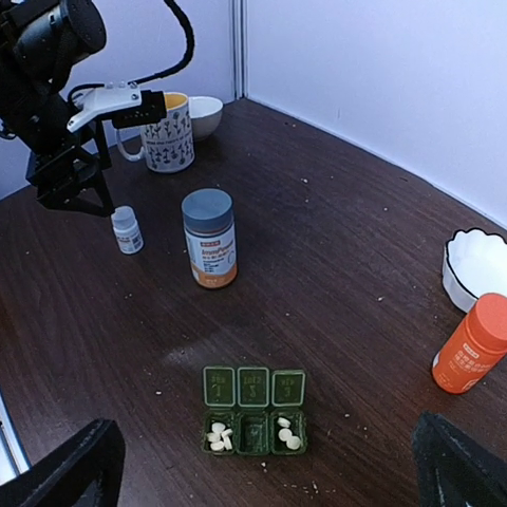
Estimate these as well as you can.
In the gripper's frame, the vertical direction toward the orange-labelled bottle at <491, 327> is down.
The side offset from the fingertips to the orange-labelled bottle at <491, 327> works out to 18.7 cm right.
